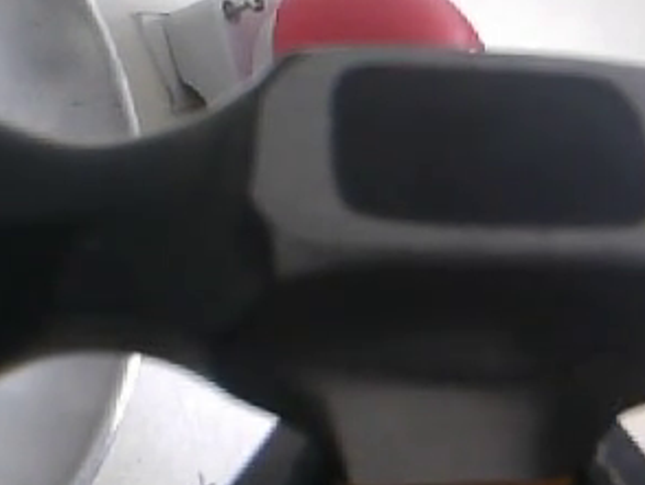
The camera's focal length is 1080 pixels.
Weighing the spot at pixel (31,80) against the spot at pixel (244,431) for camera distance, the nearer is the spot at pixel (31,80).
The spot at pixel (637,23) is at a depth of 30 in.
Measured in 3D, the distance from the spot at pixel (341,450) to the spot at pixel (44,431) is 7 in.
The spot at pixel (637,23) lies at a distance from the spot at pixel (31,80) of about 24 in.
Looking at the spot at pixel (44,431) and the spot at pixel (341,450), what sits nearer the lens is the spot at pixel (341,450).
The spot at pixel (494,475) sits 3 in from the camera.
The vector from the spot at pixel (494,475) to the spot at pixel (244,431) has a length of 10 in.
